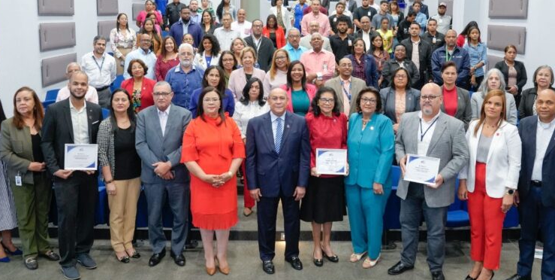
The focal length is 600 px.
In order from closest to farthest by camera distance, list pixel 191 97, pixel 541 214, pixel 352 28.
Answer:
1. pixel 541 214
2. pixel 191 97
3. pixel 352 28

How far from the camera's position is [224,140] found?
4.54m

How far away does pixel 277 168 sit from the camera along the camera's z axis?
15.2 ft

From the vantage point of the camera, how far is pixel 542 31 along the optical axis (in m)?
7.64

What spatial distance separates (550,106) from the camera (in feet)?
13.2

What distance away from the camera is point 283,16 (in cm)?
1211

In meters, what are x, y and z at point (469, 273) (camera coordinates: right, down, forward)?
(1.52, 1.06, 4.74)

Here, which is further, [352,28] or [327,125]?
[352,28]

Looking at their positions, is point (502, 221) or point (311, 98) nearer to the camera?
point (502, 221)

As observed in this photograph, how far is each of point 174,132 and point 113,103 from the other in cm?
52

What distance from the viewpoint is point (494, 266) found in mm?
4357

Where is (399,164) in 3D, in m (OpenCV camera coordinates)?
(1.00, 0.20, 4.89)

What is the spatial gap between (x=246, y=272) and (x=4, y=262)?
79.0 inches

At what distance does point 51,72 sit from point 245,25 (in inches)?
119

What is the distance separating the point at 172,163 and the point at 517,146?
2.54 m

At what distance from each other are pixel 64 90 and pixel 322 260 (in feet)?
11.4

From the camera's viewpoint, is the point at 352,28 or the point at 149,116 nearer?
the point at 149,116

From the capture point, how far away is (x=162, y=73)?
7279mm

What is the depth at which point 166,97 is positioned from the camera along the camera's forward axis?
467 centimetres

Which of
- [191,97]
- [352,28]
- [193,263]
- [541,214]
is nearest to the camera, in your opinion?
[541,214]

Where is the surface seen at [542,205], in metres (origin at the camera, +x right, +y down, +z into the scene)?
(1.86, 0.46, 4.18)

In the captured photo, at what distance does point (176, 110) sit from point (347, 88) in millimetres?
2023

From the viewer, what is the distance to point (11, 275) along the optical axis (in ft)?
15.4
